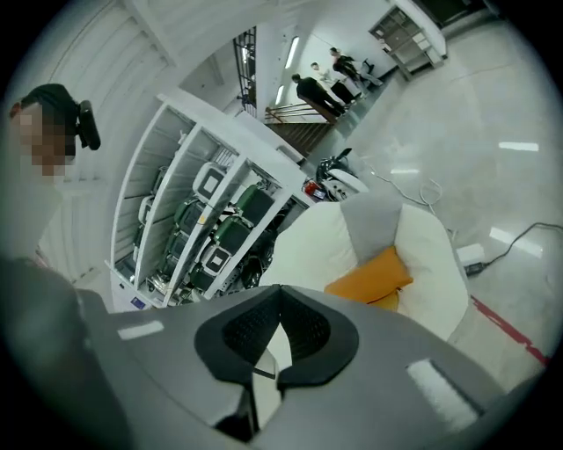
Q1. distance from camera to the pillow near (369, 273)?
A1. 0.387 m or so.

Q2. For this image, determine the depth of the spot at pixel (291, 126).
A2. It's about 4.281 m away.

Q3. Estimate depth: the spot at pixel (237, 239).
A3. It's roughly 1.116 m from the lens.

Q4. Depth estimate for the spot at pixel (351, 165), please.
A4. I'd estimate 1.327 m.

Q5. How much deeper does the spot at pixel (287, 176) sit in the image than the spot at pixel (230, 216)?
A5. By about 0.249 m.

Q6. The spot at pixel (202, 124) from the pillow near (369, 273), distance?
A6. Best guess: 1.294 m.

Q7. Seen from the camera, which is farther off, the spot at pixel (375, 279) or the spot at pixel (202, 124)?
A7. My answer is the spot at pixel (202, 124).

